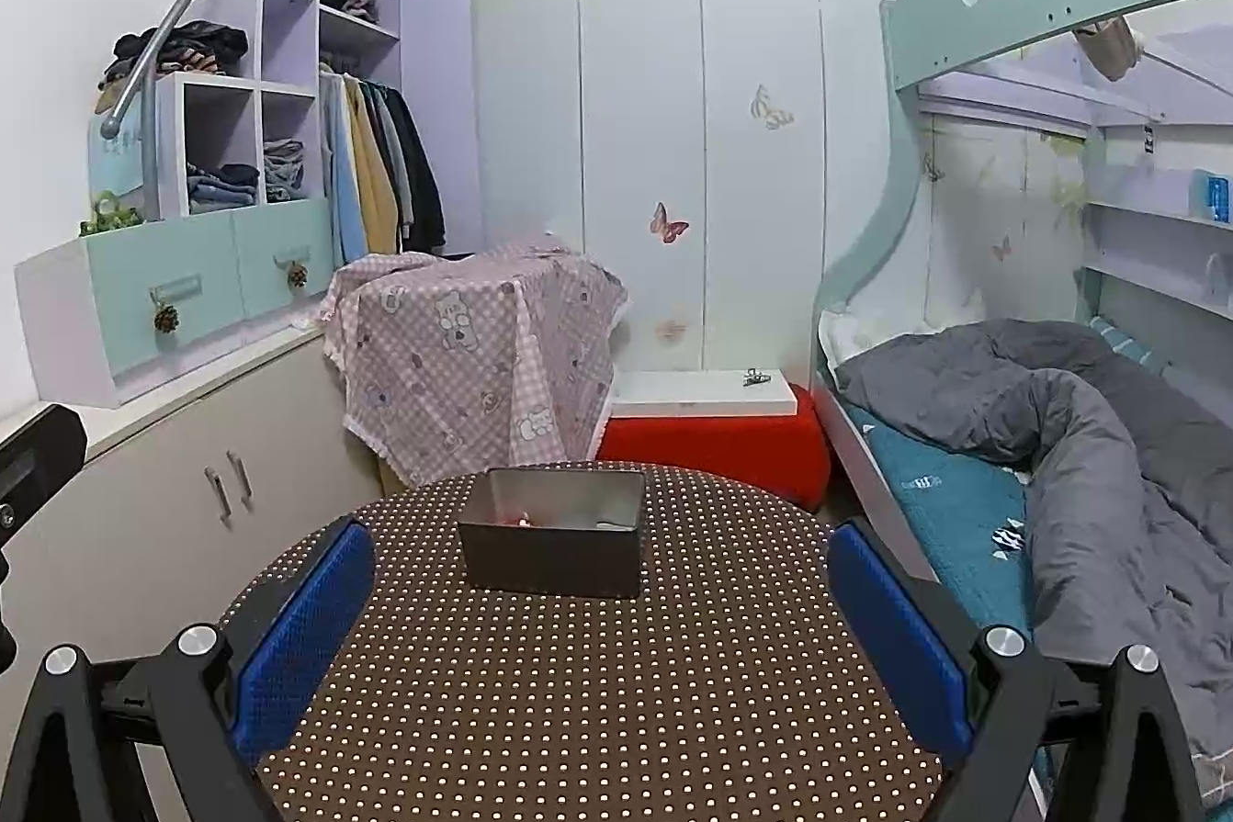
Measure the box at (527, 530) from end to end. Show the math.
Actual size ~ 13.8 cm
Edge pixels: (458, 528), (641, 535)
Size in pixels = sqrt((641 - 458)**2 + (535 - 528)**2) = 183 px
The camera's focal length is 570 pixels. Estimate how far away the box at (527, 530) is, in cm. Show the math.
Depth = focal length * actual size / size in pixels = 570 * 13.8 / 183 = 43.0 cm
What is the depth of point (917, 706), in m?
0.066
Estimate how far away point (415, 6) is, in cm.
154.4
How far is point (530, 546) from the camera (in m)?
0.409
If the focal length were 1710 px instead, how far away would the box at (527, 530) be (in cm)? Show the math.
Depth = focal length * actual size / size in pixels = 1710 * 13.8 / 183 = 129.0 cm
